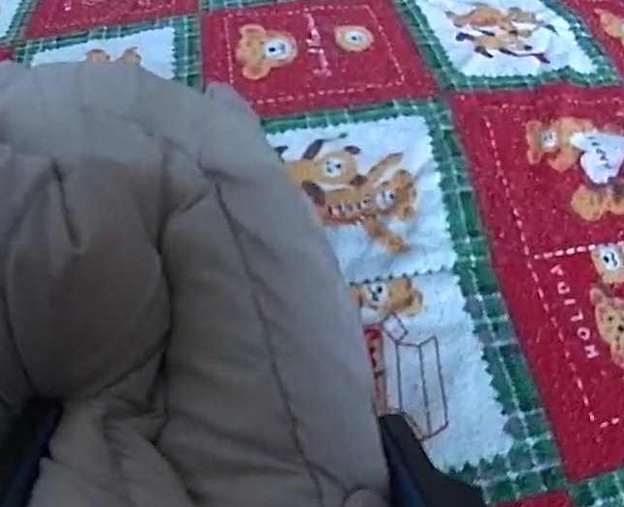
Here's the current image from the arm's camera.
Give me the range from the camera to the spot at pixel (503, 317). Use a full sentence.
The spot at pixel (503, 317) appears at a camera distance of 6.2 inches.
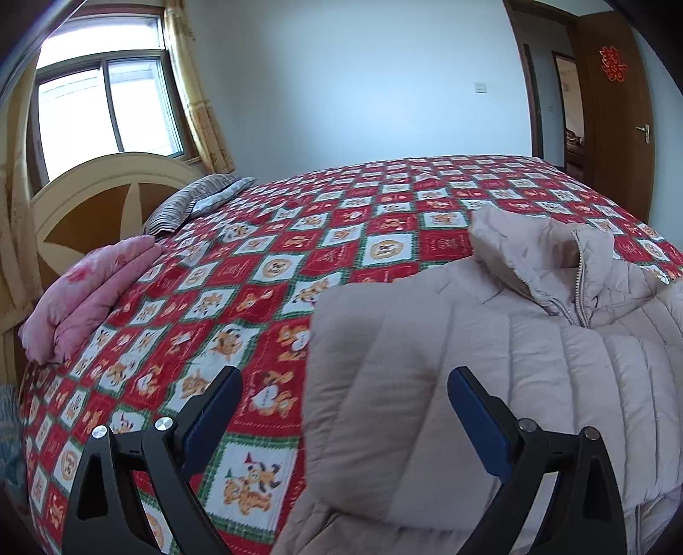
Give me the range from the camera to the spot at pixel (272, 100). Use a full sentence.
The spot at pixel (272, 100) appears at a camera distance of 66.6 inches.
